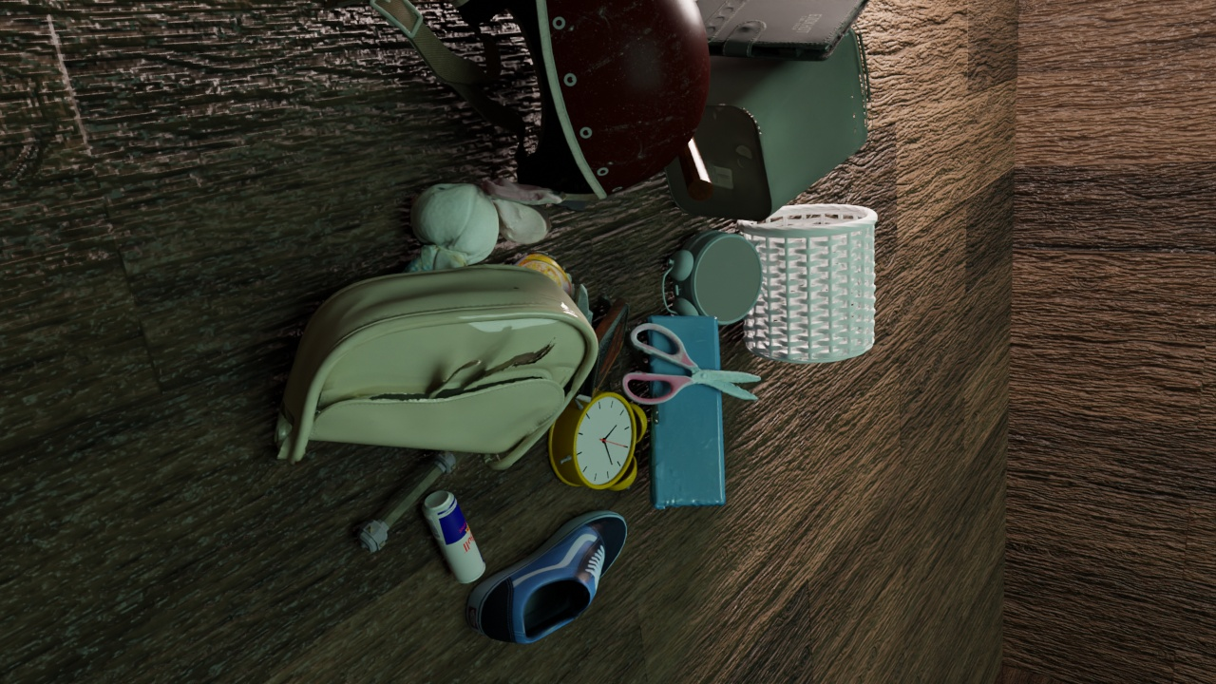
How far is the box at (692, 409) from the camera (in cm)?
108.8
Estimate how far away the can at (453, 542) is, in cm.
83.2
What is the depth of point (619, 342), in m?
1.048
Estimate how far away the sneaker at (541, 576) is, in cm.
94.0
